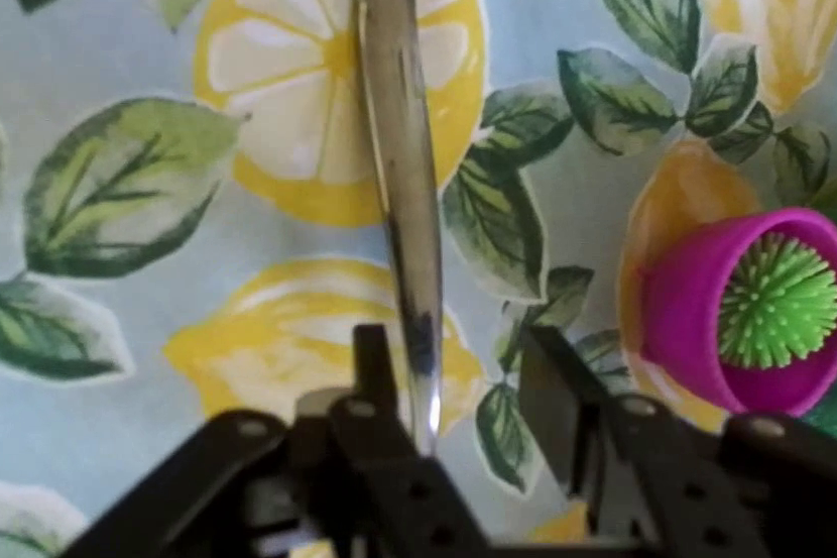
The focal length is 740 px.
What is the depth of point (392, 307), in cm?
19.3
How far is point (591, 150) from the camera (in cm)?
21.0
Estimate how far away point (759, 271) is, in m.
0.204
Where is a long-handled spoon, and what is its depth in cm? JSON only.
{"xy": [411, 189], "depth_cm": 18.4}
